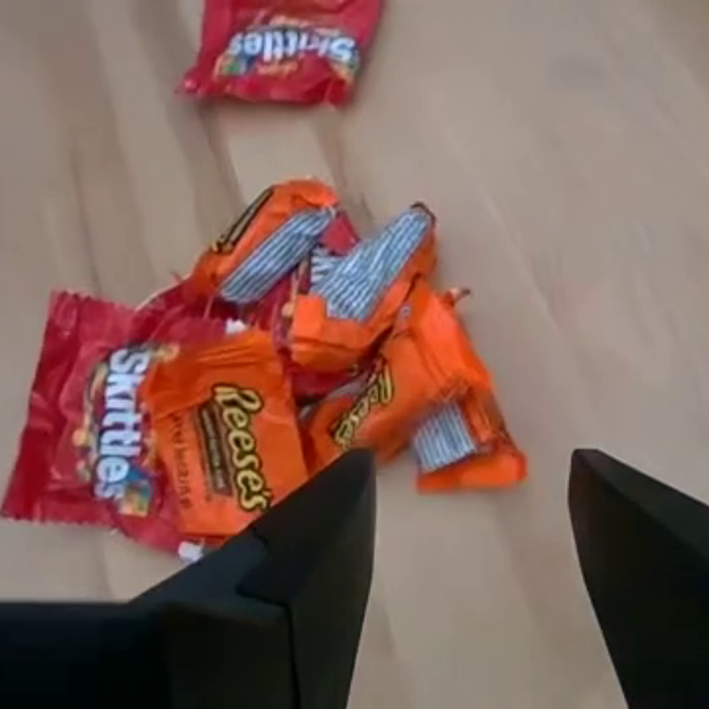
Which would a vertical shutter slit moving right-to-left across the frame expose first, the orange pack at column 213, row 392 or the orange packet at column 428, row 367?
the orange packet
If the wrist camera rolled 180 degrees about its lens axis, on which side of the orange pack would the orange packet at column 428, row 367 appear, right or left?
left
Are both of these false from the camera's view: 'the red shiny packet at column 284, row 48 is right of the gripper' and 'the gripper is left of the red shiny packet at column 284, row 48'?
yes
